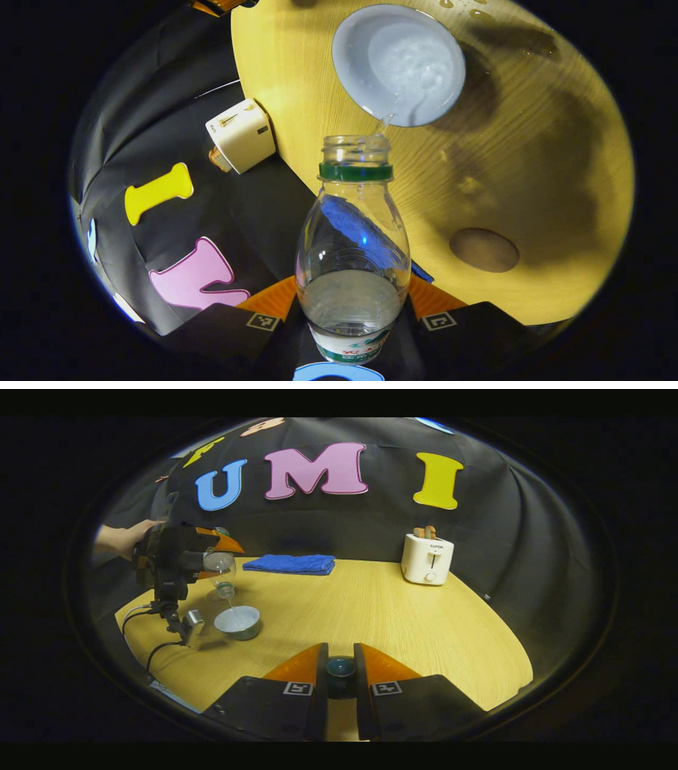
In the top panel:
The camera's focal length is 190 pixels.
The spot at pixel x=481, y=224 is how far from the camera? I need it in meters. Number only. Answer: 0.15
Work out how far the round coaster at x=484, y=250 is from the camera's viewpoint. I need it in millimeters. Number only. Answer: 169
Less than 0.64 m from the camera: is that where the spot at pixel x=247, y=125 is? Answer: yes
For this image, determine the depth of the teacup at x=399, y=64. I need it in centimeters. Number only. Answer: 8
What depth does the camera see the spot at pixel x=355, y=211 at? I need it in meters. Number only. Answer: 0.08
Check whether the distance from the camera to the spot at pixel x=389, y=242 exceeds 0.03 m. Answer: yes
